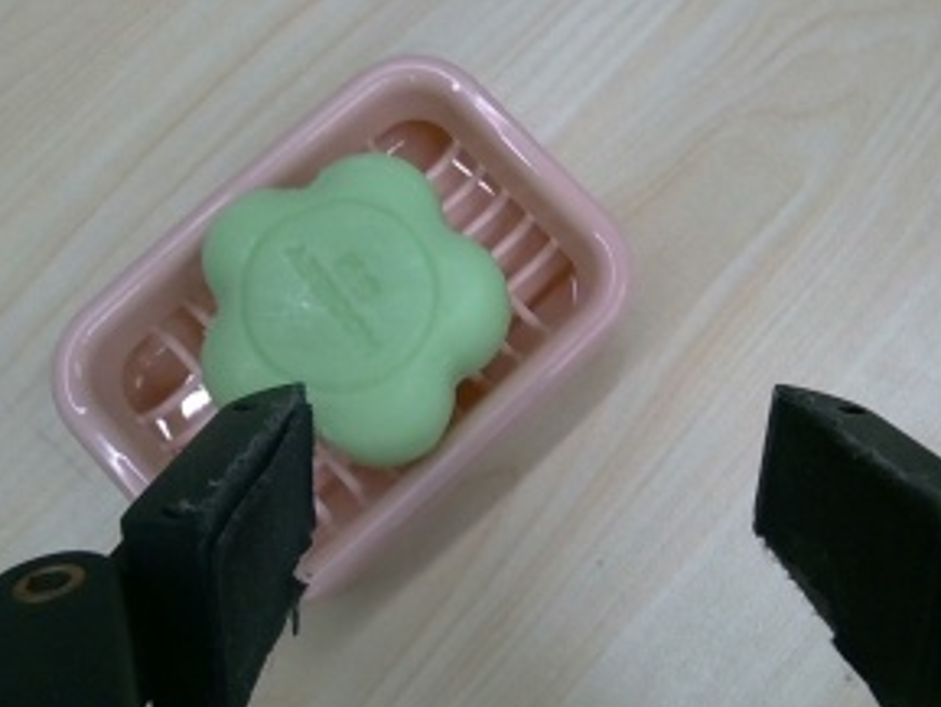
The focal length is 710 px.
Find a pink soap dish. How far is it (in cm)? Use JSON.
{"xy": [411, 112], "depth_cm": 17.5}
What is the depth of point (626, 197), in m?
0.20
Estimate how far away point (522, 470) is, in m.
0.19
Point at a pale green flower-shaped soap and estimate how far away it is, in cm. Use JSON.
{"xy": [363, 294], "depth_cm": 13.8}
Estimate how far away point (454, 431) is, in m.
0.15
